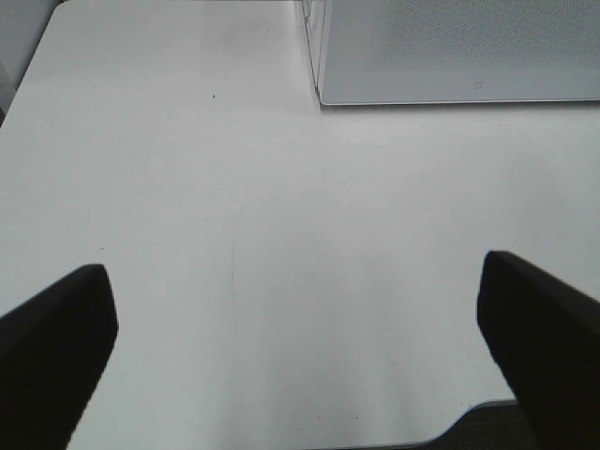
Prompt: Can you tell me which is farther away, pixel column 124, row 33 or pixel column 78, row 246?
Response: pixel column 124, row 33

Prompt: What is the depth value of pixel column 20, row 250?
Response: 16.0 inches

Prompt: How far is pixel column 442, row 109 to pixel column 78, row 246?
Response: 16.2 inches

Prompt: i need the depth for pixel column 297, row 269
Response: 15.8 inches

